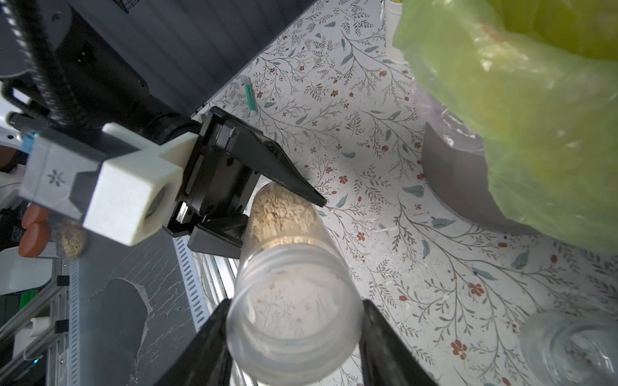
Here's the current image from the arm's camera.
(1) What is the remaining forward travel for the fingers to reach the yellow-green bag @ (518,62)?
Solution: 4.8 centimetres
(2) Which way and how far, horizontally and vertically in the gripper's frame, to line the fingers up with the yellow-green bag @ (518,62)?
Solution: right: 9.7 centimetres and up: 9.2 centimetres
